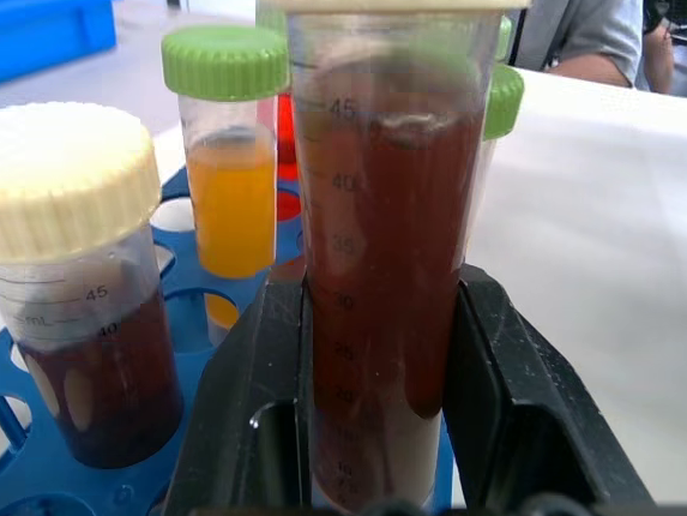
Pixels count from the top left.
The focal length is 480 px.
Query: What is the distance between the camera and the point at (484, 313)? No need to be exact. Answer in a sentence.
Result: The camera sees the point at (484, 313) at a depth of 3 inches.
Query: Along the viewing direction, how far away is the point at (640, 207)? No need to be exact. Answer in a sentence.
Result: In this image, the depth of the point at (640, 207) is roughly 13 inches.
Query: Depth to the point at (188, 247), please. No need to be exact. Answer in a sentence.
Result: Relative to the camera, the point at (188, 247) sits at a depth of 7 inches.
Query: Which one is deeper in the image, the point at (333, 300) or the point at (650, 379)? Answer in a sentence.
Result: Depth comparison of the point at (650, 379) and the point at (333, 300): the farther is the point at (650, 379).
Query: Of the point at (224, 209) and the point at (205, 112), which one is farther from the camera? Answer in a sentence.
Result: Of the point at (205, 112) and the point at (224, 209), the more remote from the camera is the point at (224, 209).
Query: How far is the point at (484, 313) from the point at (333, 300)? No need to be exact. Reply in plain English.
Result: Straight-line distance, the point at (484, 313) to the point at (333, 300): 1 inch.
Query: What is the distance between the point at (188, 247) and the point at (650, 379), measured point to point? No need to be exact. Answer in a sentence.
Result: The distance separating the point at (188, 247) and the point at (650, 379) is roughly 8 inches.
